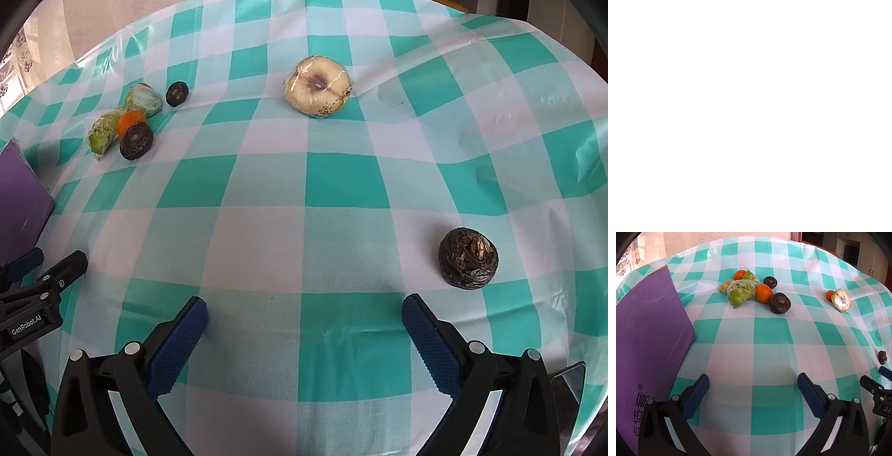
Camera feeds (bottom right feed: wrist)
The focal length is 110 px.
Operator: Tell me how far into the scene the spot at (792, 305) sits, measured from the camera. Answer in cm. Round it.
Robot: 20 cm
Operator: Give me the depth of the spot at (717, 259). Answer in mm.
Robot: 252 mm
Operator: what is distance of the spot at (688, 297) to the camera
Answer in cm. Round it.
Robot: 23 cm
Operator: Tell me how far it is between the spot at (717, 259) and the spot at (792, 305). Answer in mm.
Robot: 293 mm
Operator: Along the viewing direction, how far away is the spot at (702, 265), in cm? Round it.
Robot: 25 cm
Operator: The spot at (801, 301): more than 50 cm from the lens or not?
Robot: No
